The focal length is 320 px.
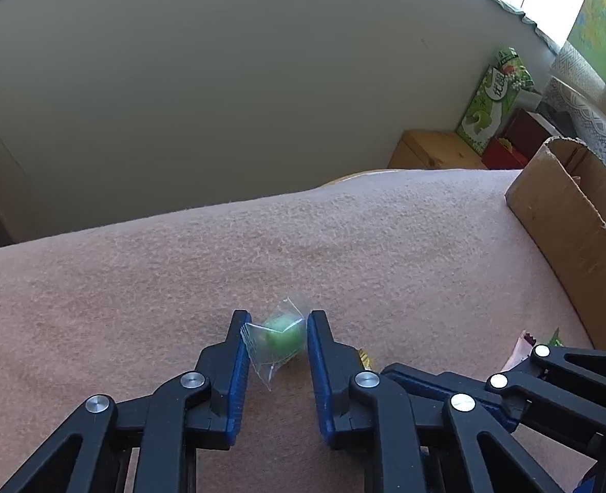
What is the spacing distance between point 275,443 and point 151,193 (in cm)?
60.0

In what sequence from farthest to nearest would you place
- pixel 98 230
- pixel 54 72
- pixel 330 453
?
pixel 54 72
pixel 98 230
pixel 330 453

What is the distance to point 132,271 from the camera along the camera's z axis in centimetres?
12.8

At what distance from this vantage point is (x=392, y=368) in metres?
0.12

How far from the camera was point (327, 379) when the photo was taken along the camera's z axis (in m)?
0.08

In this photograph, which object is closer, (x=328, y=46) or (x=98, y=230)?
(x=98, y=230)

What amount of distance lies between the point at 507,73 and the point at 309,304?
87.3 cm

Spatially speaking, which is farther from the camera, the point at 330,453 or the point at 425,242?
the point at 425,242

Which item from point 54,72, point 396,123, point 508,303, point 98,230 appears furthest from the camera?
point 396,123

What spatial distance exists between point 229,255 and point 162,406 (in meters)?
0.09

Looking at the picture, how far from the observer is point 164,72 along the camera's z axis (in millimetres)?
406

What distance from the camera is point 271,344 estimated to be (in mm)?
114

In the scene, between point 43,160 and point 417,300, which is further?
point 43,160

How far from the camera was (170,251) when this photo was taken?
0.14 metres

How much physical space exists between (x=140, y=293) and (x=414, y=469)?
0.12 metres

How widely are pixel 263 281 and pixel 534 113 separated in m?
0.98

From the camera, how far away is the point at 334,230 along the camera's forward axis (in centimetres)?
16.5

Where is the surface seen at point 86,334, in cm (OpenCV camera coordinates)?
(-9.0, 3.8, 10.5)

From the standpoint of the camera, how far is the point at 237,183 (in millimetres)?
673

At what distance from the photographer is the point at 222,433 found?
0.216 ft

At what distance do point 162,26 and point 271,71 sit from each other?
207mm

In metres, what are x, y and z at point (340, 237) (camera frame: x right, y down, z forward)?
(0.019, -0.005, 0.163)

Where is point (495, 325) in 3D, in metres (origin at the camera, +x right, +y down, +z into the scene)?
(0.108, 0.044, 0.149)
